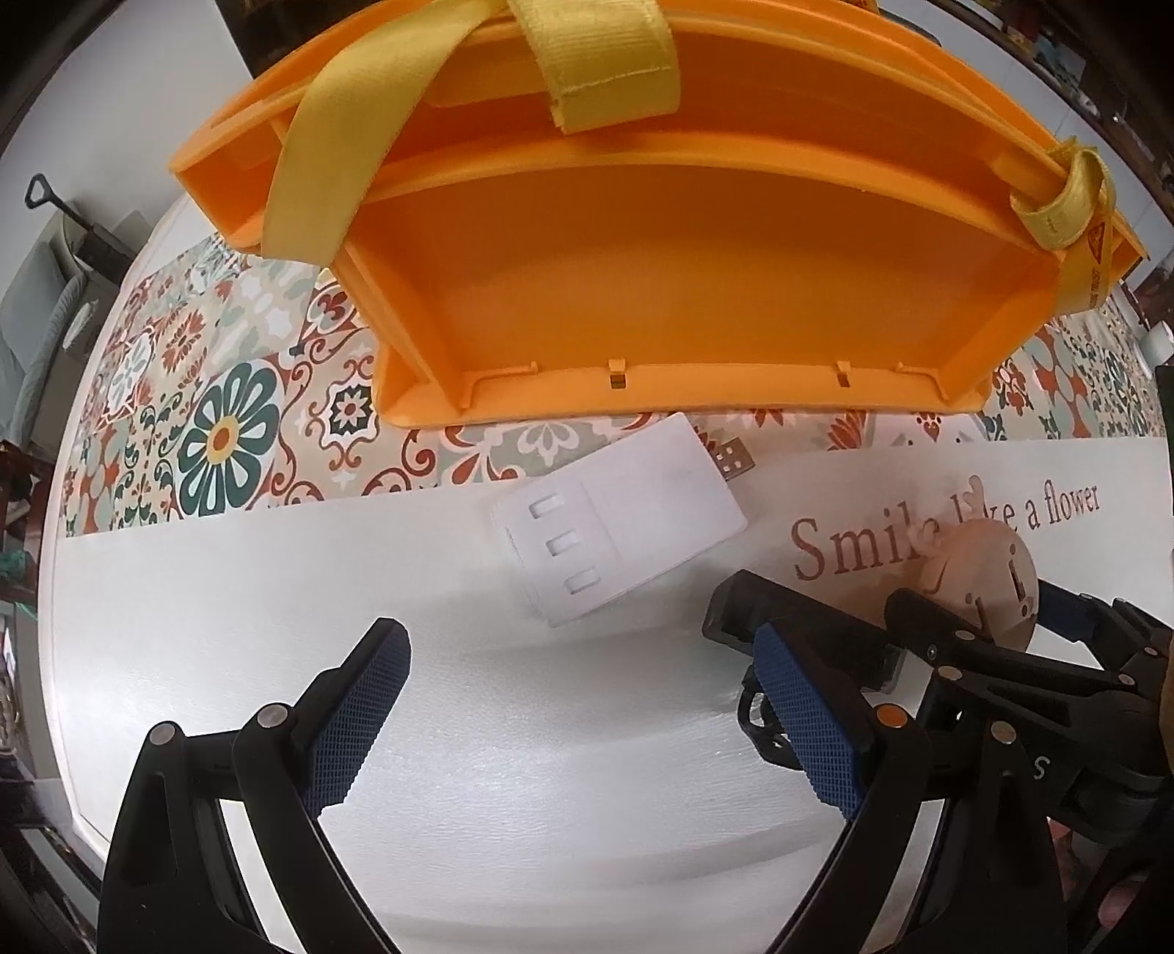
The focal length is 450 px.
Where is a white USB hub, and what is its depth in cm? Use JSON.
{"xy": [624, 522], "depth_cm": 15.0}
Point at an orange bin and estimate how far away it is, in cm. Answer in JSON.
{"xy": [696, 293], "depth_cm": 12.5}
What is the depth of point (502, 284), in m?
0.118
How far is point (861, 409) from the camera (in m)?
0.162
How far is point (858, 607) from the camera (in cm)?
15.1
